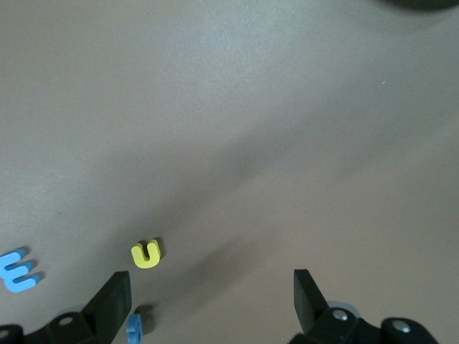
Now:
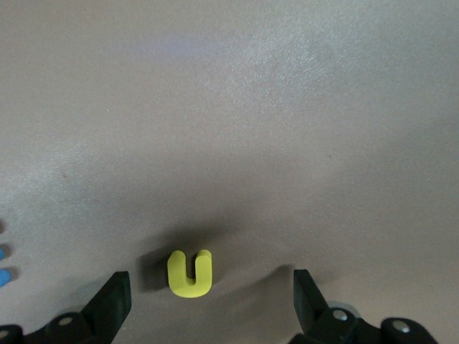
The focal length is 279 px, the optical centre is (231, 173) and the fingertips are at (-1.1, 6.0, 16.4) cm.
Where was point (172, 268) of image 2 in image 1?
[135, 253]
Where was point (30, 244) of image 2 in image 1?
[48, 255]
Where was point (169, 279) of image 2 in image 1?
[134, 260]
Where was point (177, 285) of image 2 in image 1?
[139, 262]
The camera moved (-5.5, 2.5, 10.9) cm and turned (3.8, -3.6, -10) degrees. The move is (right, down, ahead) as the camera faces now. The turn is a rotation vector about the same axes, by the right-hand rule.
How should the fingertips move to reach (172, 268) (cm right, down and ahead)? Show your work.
In image 1: (135, 253)
Lens distortion: small, but the shift is too small to rely on once the turn is undone
Depth ~ 14.8 cm
Right of the camera = (x - centre x) * depth / focal length = (172 - 231) * 14.8 / 279 = -3.1 cm
Down from the camera = (y - centre y) * depth / focal length = (268 - 173) * 14.8 / 279 = 5.0 cm
Offset = (right, down, depth) - fingertips = (-3.1, 5.0, 14.8) - (-1.1, 6.0, 16.4) = (-2.0, -1.0, -1.6) cm
If I closed now, would that point be between the fingertips? maybe
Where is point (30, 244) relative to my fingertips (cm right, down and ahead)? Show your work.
In image 1: (48, 255)
Lens distortion: small, but the shift is too small to rely on once the turn is undone
Depth ~ 15.1 cm
Right of the camera = (x - centre x) * depth / focal length = (30 - 231) * 15.1 / 279 = -10.9 cm
Down from the camera = (y - centre y) * depth / focal length = (244 - 173) * 15.1 / 279 = 3.8 cm
Offset = (right, down, depth) - fingertips = (-10.9, 3.8, 15.1) - (-1.1, 6.0, 16.4) = (-9.8, -2.2, -1.3) cm
If I closed now, would that point be between the fingertips? no
